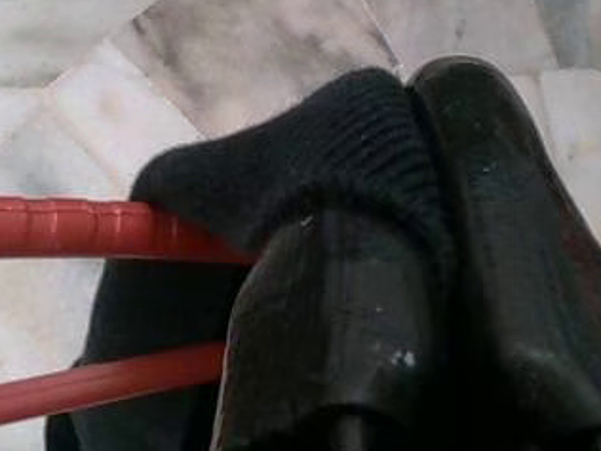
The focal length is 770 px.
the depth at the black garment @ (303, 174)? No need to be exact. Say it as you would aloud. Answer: seven centimetres
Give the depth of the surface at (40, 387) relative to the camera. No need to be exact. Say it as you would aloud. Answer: thirteen centimetres
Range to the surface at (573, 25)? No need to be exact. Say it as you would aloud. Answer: one hundred four centimetres
